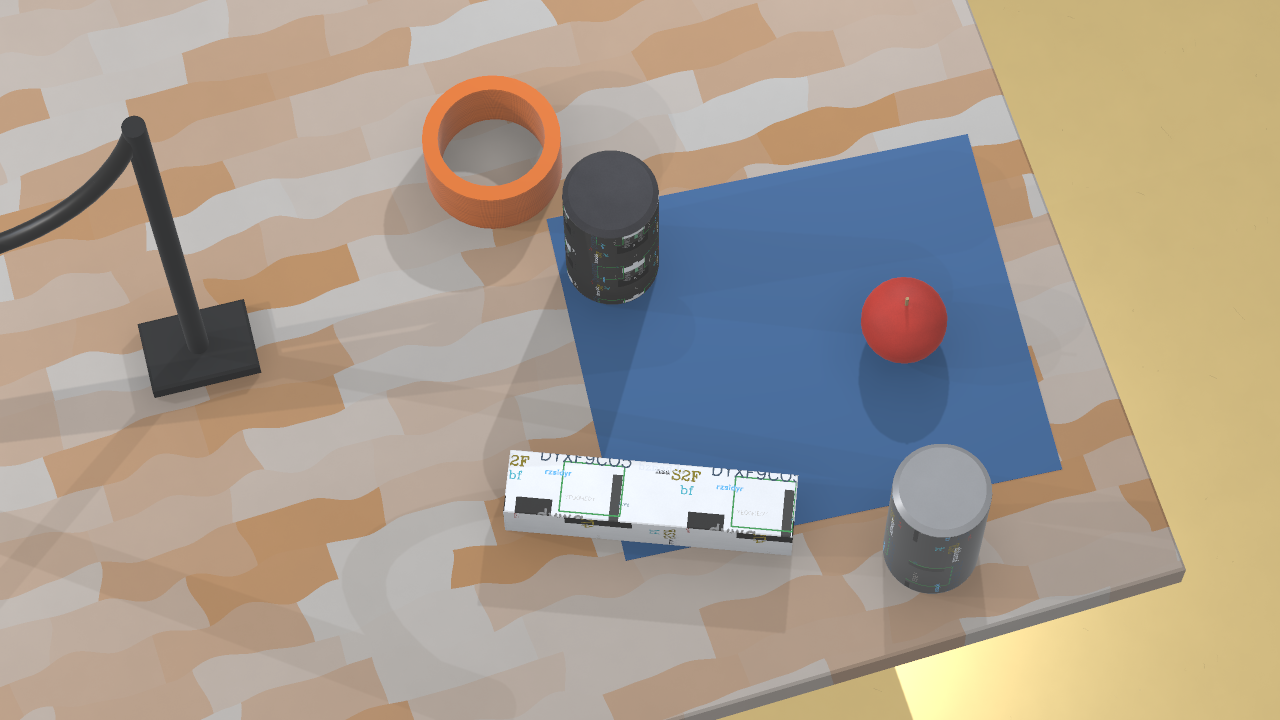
### Depth of the can at (936, 518) from the viewer (feet)?
8.0 ft.

### What's the distance to the point at (888, 283) from the camera position (feet)?
8.5 ft.

### What's the distance to the point at (95, 449) from the camera position (feet)?
8.5 ft.

### dist the box at (650, 502) to the can at (936, 518) (feet)?
0.7 ft.

